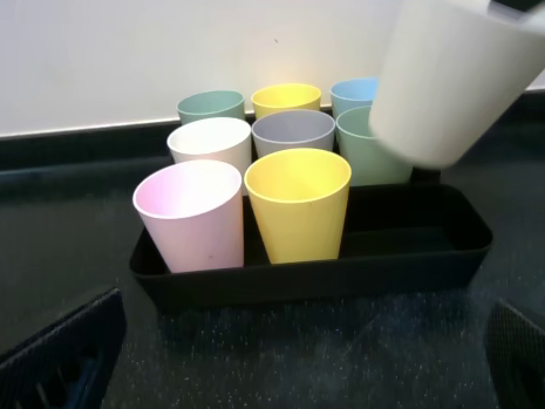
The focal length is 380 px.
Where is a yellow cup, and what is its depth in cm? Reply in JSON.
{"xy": [297, 179], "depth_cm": 29.7}
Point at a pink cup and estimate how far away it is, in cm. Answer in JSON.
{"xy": [188, 196], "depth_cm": 29.4}
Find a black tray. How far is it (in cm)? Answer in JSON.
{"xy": [416, 237], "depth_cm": 32.8}
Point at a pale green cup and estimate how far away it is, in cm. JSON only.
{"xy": [377, 168], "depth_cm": 32.1}
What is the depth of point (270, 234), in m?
0.264
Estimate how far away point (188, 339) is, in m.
0.265
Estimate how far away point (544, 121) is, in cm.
48.1
